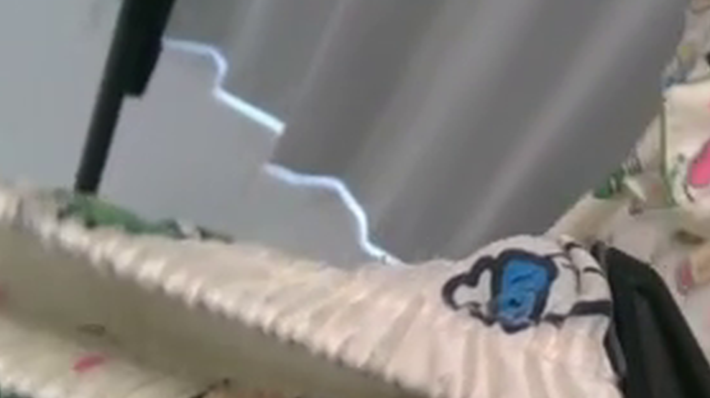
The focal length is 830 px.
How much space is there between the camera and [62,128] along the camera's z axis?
146.7 cm

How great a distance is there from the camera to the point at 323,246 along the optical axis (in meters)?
1.506

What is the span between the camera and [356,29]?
142.6 cm

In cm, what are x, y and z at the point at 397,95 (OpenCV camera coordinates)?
(7.5, -17.4, 145.1)

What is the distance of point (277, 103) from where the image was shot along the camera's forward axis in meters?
1.628

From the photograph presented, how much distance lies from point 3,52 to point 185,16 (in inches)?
12.60

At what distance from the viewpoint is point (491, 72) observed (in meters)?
1.293

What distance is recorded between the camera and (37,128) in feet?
4.741

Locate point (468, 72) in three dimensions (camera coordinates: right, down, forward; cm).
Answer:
(18.0, -19.8, 132.4)

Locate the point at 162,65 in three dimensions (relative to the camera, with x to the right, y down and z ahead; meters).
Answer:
(-0.347, -0.244, 1.678)

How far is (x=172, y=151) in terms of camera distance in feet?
5.020

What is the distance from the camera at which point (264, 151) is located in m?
1.617

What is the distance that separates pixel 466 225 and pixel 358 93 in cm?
29.5

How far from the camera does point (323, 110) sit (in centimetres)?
152.4

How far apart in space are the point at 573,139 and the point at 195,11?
80.7 centimetres
